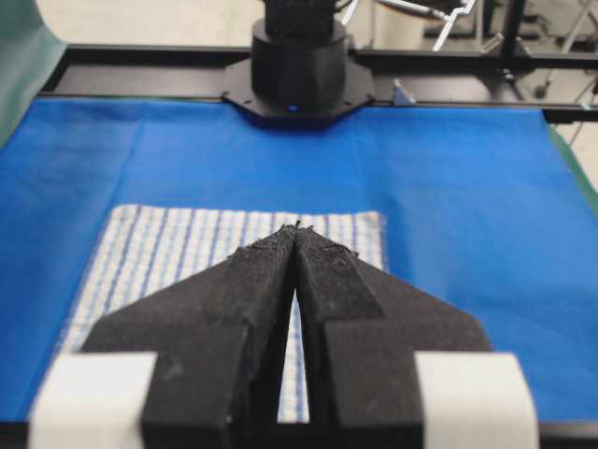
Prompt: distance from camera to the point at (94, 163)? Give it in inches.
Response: ~25.1 inches

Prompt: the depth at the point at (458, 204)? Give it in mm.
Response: ~586 millimeters

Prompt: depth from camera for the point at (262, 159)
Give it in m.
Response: ~0.644 meters

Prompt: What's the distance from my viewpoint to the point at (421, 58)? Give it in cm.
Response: ~84.2 centimeters

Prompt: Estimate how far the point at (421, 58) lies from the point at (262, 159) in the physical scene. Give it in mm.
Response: ~336 millimeters

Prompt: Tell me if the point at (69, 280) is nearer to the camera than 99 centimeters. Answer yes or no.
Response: yes

